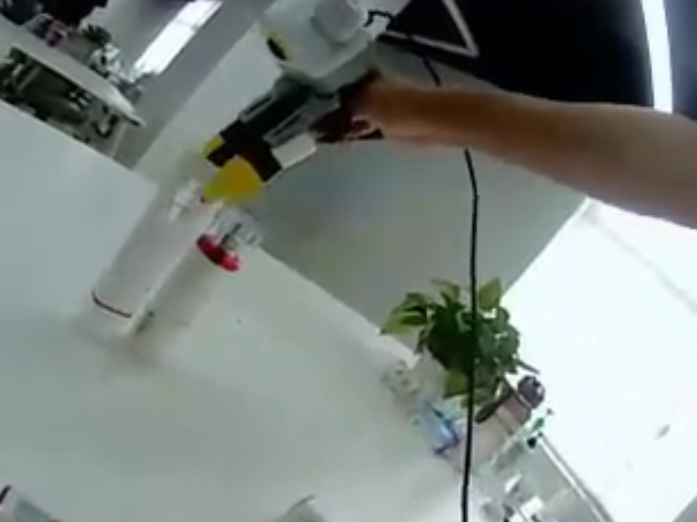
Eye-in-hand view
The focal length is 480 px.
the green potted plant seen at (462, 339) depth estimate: 114 cm
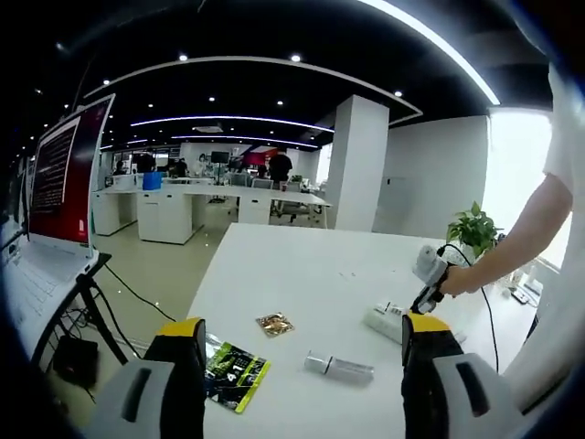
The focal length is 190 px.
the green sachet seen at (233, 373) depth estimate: 24 cm
